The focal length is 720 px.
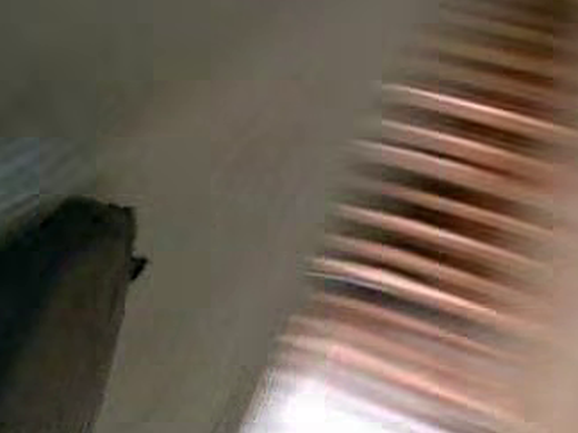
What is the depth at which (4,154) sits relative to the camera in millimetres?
85

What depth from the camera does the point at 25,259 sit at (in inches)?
3.05

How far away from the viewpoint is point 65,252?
79 mm

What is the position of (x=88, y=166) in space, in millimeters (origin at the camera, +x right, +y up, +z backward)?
(-27, 7, -97)

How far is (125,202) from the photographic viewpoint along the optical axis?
0.101 metres

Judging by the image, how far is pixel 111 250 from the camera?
86 mm

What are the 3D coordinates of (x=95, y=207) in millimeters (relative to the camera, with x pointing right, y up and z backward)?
(-23, 1, -86)

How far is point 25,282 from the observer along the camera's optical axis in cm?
7.4

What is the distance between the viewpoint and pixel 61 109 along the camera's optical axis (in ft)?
0.302

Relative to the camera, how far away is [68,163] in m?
0.094

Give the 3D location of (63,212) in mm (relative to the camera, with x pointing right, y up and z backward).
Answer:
(-26, 1, -84)

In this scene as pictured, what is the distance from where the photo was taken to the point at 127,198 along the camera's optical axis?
10.1cm
